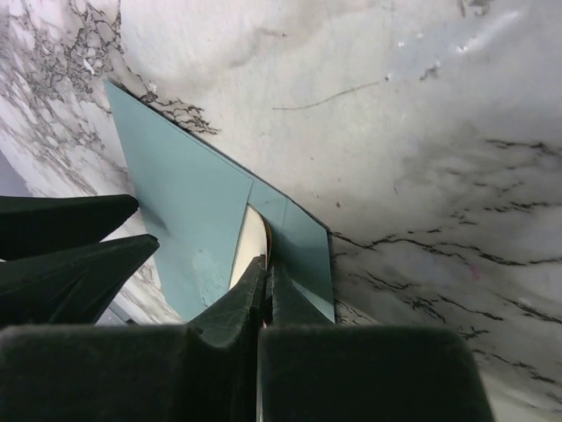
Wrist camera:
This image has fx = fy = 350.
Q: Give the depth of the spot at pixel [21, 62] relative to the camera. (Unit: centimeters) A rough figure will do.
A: 23cm
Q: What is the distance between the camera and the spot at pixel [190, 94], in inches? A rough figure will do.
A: 5in
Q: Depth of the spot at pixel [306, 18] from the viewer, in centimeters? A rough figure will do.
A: 8cm
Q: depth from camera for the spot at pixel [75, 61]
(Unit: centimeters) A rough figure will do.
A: 17cm
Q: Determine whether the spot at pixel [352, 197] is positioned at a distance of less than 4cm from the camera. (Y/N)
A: N
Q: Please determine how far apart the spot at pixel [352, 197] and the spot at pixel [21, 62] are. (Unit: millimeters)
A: 257mm
